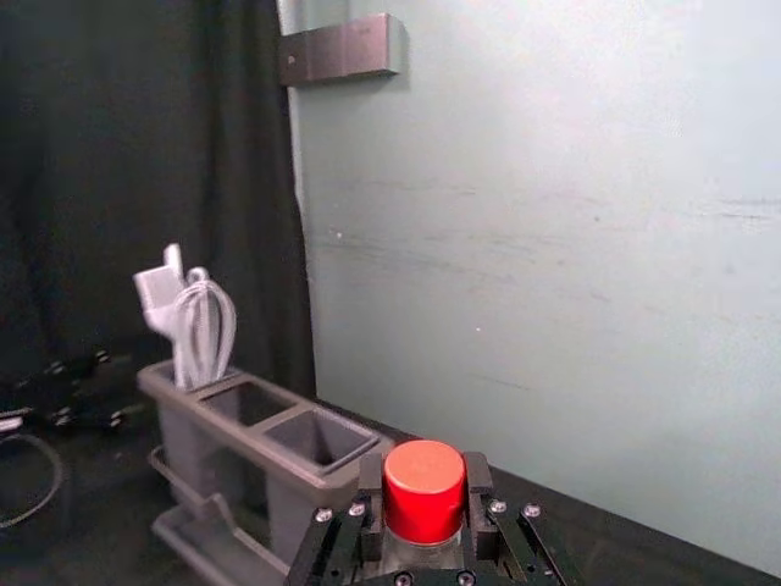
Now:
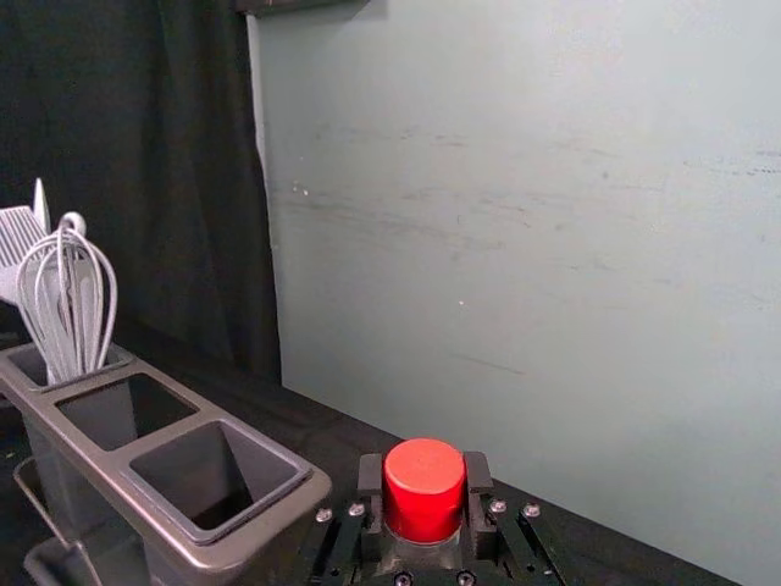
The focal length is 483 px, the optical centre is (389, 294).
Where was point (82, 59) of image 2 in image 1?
[156, 131]
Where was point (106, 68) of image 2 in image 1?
[175, 137]
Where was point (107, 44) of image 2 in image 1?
[177, 118]
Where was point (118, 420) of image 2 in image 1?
[232, 415]
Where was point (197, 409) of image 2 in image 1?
[296, 402]
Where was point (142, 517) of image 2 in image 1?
[280, 461]
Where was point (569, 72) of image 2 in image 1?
[563, 135]
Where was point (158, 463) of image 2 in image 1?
[277, 435]
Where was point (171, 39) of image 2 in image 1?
[226, 110]
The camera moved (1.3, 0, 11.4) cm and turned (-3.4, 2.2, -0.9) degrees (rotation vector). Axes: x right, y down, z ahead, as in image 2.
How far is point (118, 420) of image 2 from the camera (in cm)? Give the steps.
Match in image 1: (232, 415)
Lens distortion: small
Corrected for the turn = (232, 415) rotated by (3.4, -2.2, 0.9) degrees = (212, 384)
Disparity in x = 212 - 118 = 94 px
Pixels from centre = 212 - 389 = -177 px
Depth = (focal length · move right - pixels from centre · move ahead) / disparity = (483 · 1.3 - (-177) · 11.4) / 94 = (627.9 - (-2017.8)) / 94 = 2645.7 / 94 = 28.1 cm
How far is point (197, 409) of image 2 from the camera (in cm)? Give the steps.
Match in image 1: (296, 402)
Lens distortion: small
Corrected for the turn = (296, 402) rotated by (3.4, -2.2, 0.9) degrees = (276, 371)
Disparity in x = 276 - 197 = 79 px
Pixels from centre = 276 - 389 = -113 px
Depth = (focal length · move right - pixels from centre · move ahead) / disparity = (483 · 1.3 - (-113) · 11.4) / 79 = (627.9 - (-1288.2)) / 79 = 1916.1 / 79 = 24.3 cm
